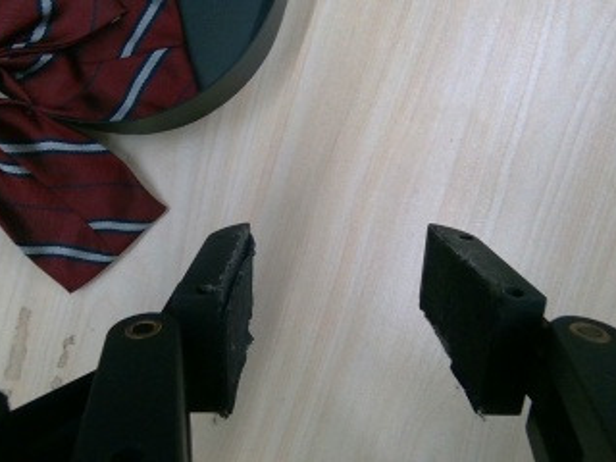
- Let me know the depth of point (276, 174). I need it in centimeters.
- 20.1 cm
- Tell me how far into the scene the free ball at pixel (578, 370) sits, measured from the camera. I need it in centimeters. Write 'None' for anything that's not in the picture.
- None
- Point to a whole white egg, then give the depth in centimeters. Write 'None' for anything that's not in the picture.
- None
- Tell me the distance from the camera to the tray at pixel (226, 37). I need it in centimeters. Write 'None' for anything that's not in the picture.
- 19.5 cm
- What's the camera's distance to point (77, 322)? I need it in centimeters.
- 20.9 cm
